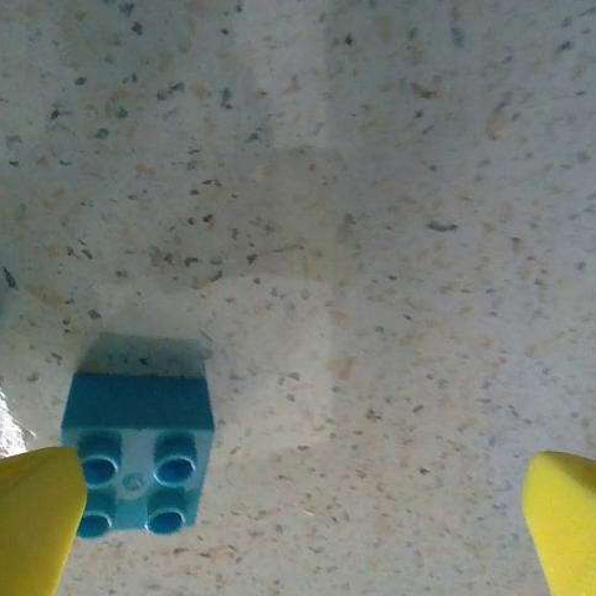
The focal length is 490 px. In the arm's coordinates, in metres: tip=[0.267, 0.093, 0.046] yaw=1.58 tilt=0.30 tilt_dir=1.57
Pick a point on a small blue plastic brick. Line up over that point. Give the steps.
Small blue plastic brick: pixel (139, 431)
Going straight down, the gripper lands at: (260, 367)
Gap right in the image ≈ -0.030 m
Gap up in the image ≈ 0.002 m
Image right, in the arm's axes = (cos(yaw), sin(yaw)) = (cos(1.58), sin(1.58)) = (-0.009, 1.000)
Image up, in the arm's axes = (-sin(yaw), cos(yaw)) = (-1.000, -0.009)
Move = gap right × image right + gap up × image up = -0.030 × (-0.009, 1.000) + 0.002 × (-1.000, -0.009) = (-0.002, -0.030) m
New position = tip + move = (0.267, 0.093) + (-0.002, -0.030) = (0.265, 0.063) m
Distance to move = √((-0.002)² + (-0.030)²) = 0.030 m
Lined up to begin with (within 0.02 m)? 0.030 ≥ 0.02, so no
